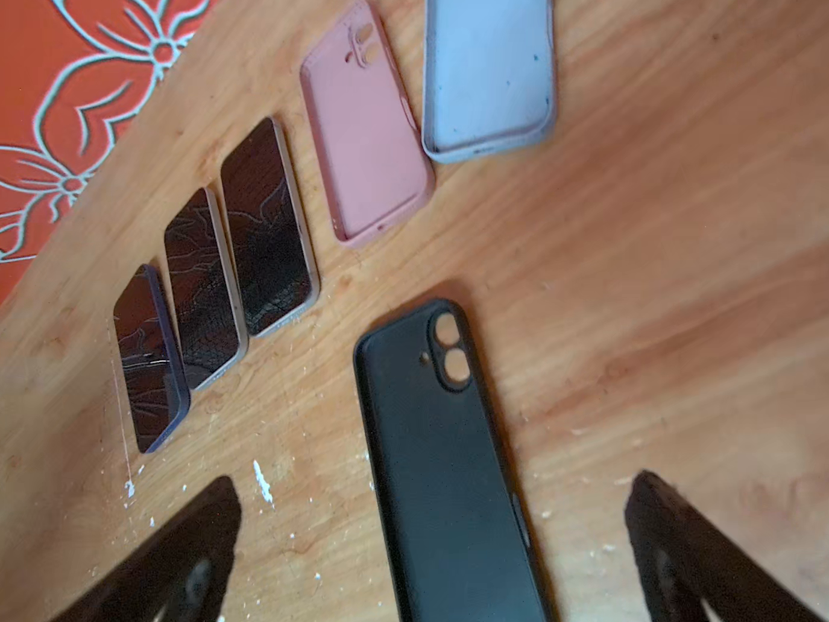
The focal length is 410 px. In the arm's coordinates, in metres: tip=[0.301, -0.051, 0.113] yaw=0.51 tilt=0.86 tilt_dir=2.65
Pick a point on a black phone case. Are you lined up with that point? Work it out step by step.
Black phone case: at (434, 414)
Spot straight below the gripper: (553, 431)
Offset right in the picture ~ -0.060 m
Offset up in the picture ~ 0.005 m
Picture right, in the arm's axes = (cos(yaw), sin(yaw)) = (cos(0.51), sin(0.51)) = (0.873, 0.488)
Picture up, in the arm's axes = (-sin(yaw), cos(yaw)) = (-0.488, 0.873)
Move = offset right * picture right + offset up * picture up = -0.060 * (0.873, 0.488) + 0.005 * (-0.488, 0.873) = (-0.055, -0.025) m
Goal = tip + move = (0.301, -0.051) + (-0.055, -0.025) = (0.246, -0.076) m
Distance to move = sqrt((-0.055)**2 + (-0.025)**2) = 0.060 m
Lined up (within 0.02 m)? 0.060 >= 0.02, so no
